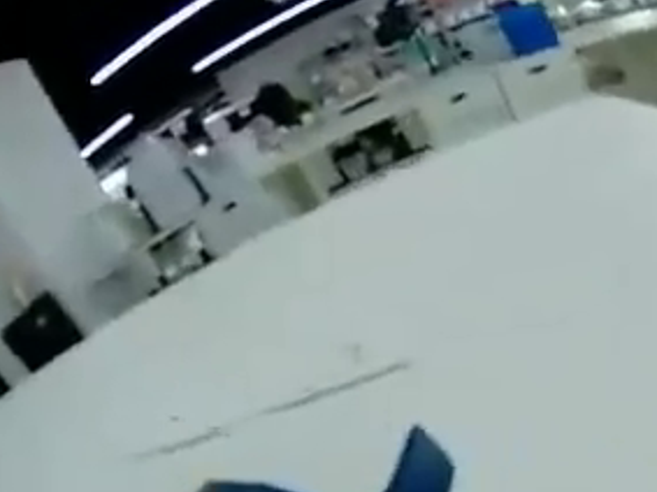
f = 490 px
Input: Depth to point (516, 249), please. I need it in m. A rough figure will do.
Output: 0.43
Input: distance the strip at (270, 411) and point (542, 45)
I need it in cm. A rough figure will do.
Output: 224
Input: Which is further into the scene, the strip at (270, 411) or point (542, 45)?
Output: point (542, 45)
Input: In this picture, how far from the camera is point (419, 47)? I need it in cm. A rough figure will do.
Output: 512
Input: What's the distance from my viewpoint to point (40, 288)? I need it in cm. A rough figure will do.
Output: 252
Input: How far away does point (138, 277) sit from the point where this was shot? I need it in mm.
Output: 3067
